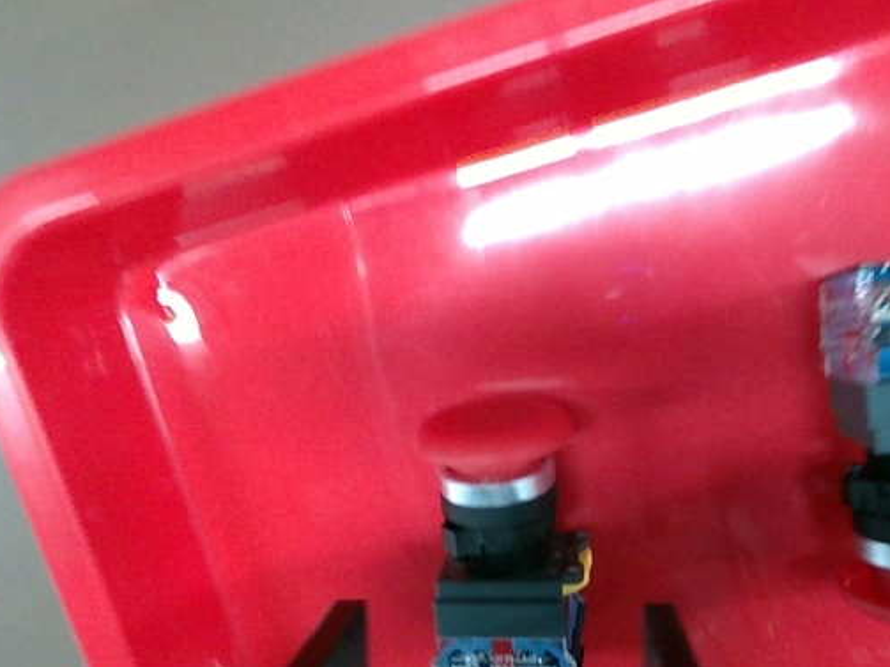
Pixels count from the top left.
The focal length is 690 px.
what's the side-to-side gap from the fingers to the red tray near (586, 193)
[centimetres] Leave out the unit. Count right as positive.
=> +2.0
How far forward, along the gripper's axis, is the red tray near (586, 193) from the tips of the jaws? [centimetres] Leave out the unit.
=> 1.9
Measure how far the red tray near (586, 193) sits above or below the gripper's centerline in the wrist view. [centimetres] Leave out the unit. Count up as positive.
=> +10.7
